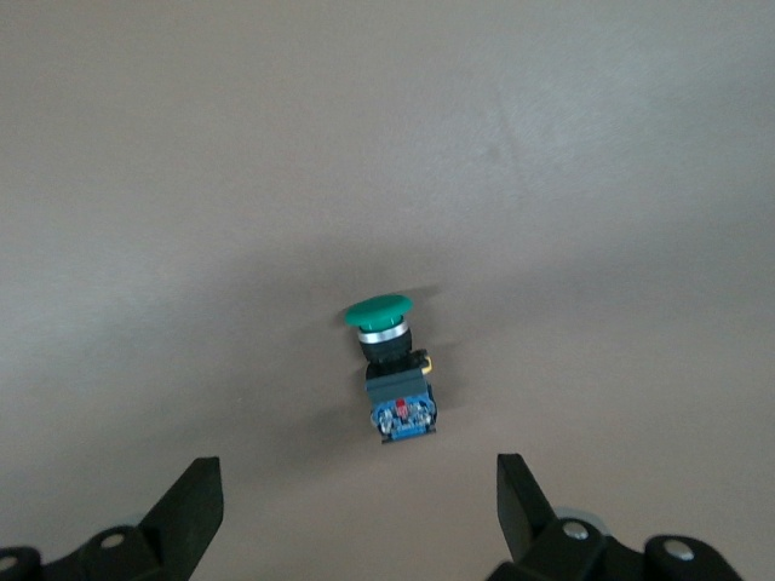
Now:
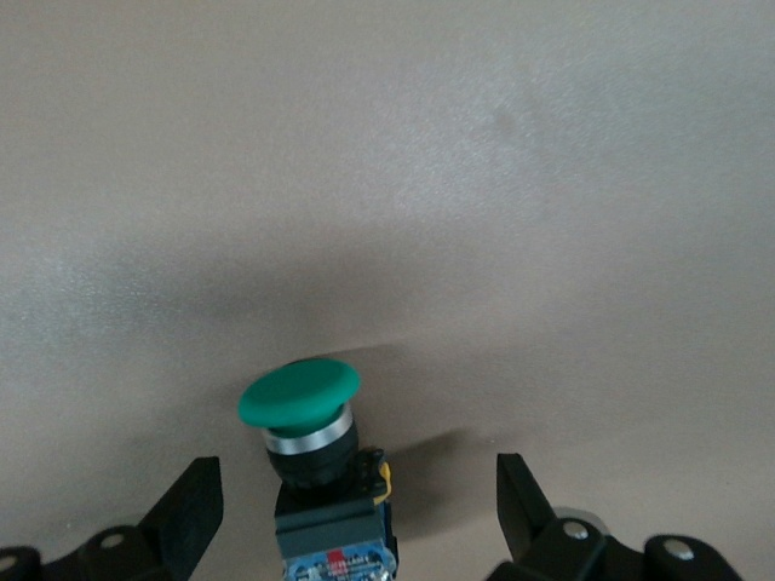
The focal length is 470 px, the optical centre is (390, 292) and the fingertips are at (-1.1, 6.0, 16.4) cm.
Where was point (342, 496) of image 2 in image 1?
[404, 367]
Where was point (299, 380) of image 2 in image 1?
[376, 305]
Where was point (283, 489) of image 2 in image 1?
[370, 365]
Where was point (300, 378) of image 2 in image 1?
[378, 301]
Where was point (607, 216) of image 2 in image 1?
[559, 204]
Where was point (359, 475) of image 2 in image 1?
[412, 359]
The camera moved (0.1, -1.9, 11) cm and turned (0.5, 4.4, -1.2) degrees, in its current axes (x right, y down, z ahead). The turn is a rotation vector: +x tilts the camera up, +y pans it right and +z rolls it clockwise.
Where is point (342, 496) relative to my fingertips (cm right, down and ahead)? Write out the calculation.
Same point in image 1: (404, 367)
Lens distortion: small
Without the rotation = (404, 367) rotated by (-0.5, -4.4, 1.2) degrees = (366, 371)
Parallax in y = 371 - 496 = -125 px
Pixels from centre = 371 - 292 = 79 px
Depth = (focal length * move down - pixels from centre * move ahead) / parallax = (470 * (-1.9) - 79 * 11) / (-125) = (-893 - 869) / (-125) = -1762 / (-125) = 14.1 cm
Right of the camera = (x - centre x) * depth / focal length = (342 - 390) * 14.1 / 470 = -1.4 cm
Down from the camera = (y - centre y) * depth / focal length = (496 - 292) * 14.1 / 470 = 6.1 cm
From the fingertips = (right, down, depth) - fingertips = (-1.4, 6.1, 14.1) - (-1.1, 6.0, 16.4) = (-0.3, 0.1, -2.3) cm
Between the fingers? yes
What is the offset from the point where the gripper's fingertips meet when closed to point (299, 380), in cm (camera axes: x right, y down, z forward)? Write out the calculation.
Same point in image 1: (376, 305)
Lens distortion: small
Without the rotation = (376, 305) rotated by (-0.5, -4.4, 1.2) degrees = (339, 309)
Parallax in y = 309 - 380 = -71 px
Pixels from centre = 309 - 292 = 17 px
Depth = (focal length * move down - pixels from centre * move ahead) / parallax = (470 * (-1.9) - 17 * 11) / (-71) = (-893 - 187) / (-71) = -1080 / (-71) = 15.2 cm
Right of the camera = (x - centre x) * depth / focal length = (299 - 390) * 15.2 / 470 = -2.9 cm
Down from the camera = (y - centre y) * depth / focal length = (380 - 292) * 15.2 / 470 = 2.8 cm
From the fingertips = (right, down, depth) - fingertips = (-2.9, 2.8, 15.2) - (-1.1, 6.0, 16.4) = (-1.8, -3.2, -1.2) cm
Between the fingers? no
